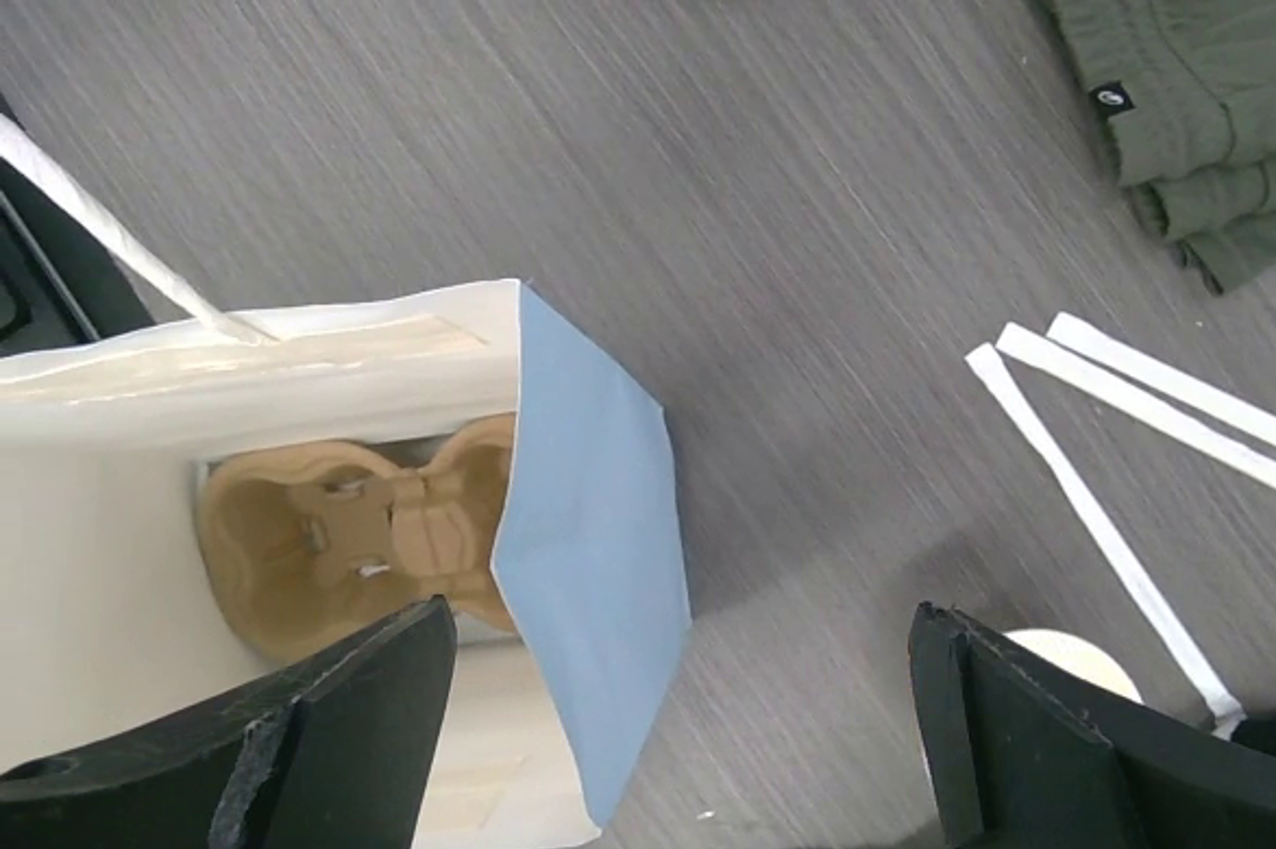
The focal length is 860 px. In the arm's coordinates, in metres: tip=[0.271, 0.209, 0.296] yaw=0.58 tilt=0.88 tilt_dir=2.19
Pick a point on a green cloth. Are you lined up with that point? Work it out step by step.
Green cloth: at (1250, 146)
Spot straight below the gripper: (717, 559)
Error right in the picture ≈ 0.227 m
Error up in the picture ≈ 0.181 m
Picture right, in the arm's axes = (cos(yaw), sin(yaw)) = (cos(0.58), sin(0.58)) = (0.836, 0.548)
Picture up, in the arm's axes = (-sin(yaw), cos(yaw)) = (-0.548, 0.836)
Move = error right × picture right + error up × picture up = 0.227 × (0.836, 0.548) + 0.181 × (-0.548, 0.836) = (0.091, 0.276) m
Goal = tip + move = (0.271, 0.209) + (0.091, 0.276) = (0.362, 0.485) m
Length of the move = √(0.091² + 0.276²) = 0.291 m
Lined up (within 0.02 m)? 0.291 ≥ 0.02, so no
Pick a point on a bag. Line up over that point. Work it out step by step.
Bag: at (118, 641)
Spot straight below the gripper: (717, 559)
Error right in the picture ≈ -0.222 m
Error up in the picture ≈ -0.028 m
Picture right, in the arm's axes = (cos(yaw), sin(yaw)) = (cos(0.58), sin(0.58)) = (0.836, 0.548)
Picture up, in the arm's axes = (-sin(yaw), cos(yaw)) = (-0.548, 0.836)
Move = error right × picture right + error up × picture up = -0.222 × (0.836, 0.548) + (-0.028) × (-0.548, 0.836) = (-0.170, -0.145) m
Goal = tip + move = (0.271, 0.209) + (-0.170, -0.145) = (0.101, 0.064) m
Length of the move = √((-0.170)² + (-0.145)²) = 0.223 m
Lined up before moving (within 0.02 m)? 0.223 ≥ 0.02, so no
